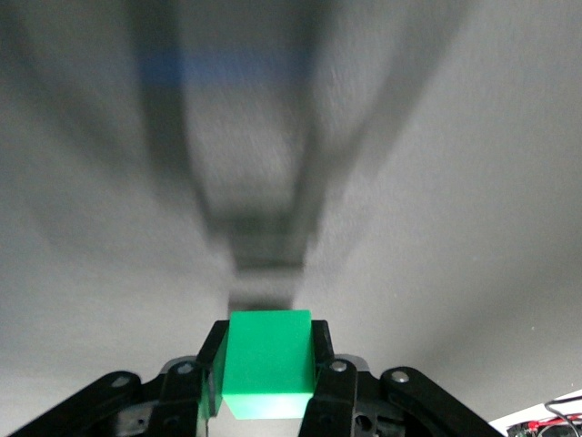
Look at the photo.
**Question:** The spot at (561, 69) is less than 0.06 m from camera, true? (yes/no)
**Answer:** no

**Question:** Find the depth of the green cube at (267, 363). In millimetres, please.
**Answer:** 131 mm

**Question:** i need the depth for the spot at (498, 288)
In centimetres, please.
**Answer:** 20 cm

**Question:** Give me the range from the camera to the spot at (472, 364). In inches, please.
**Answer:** 11 in

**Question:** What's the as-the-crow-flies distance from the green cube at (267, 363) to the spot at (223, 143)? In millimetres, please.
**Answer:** 82 mm

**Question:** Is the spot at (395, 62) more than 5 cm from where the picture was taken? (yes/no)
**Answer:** yes

